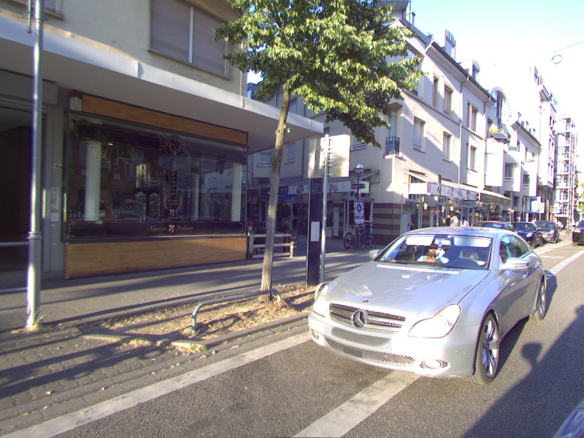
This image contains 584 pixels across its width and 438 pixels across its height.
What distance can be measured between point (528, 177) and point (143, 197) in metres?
40.0

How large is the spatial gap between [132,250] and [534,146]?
1801 inches

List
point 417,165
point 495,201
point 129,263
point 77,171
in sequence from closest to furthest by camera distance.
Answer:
point 129,263 → point 77,171 → point 417,165 → point 495,201

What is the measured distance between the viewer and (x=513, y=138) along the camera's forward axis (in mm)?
33370

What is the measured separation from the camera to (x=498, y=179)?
27581mm

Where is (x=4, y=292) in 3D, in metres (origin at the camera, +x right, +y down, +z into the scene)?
(-4.70, 1.16, 6.16)

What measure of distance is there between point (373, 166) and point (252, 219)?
14892 mm

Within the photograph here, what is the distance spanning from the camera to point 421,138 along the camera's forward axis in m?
19.5

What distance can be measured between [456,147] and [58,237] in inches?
864

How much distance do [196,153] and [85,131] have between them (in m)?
2.56

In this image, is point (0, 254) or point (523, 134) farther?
point (523, 134)

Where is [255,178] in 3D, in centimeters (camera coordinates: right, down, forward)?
(-303, -328, 3054)

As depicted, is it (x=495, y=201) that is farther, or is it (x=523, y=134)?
(x=523, y=134)

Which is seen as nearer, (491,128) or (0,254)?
(0,254)

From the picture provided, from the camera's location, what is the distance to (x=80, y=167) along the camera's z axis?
16678mm

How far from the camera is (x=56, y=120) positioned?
726cm

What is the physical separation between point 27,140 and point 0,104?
9.14 ft

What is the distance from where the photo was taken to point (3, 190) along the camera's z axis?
9683mm

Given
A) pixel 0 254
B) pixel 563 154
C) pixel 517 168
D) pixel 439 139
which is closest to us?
pixel 0 254

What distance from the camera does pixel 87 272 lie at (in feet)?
25.1

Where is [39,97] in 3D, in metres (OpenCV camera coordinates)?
(-3.16, -1.47, 4.67)

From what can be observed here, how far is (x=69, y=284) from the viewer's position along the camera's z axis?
22.4 feet

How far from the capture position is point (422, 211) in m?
20.0
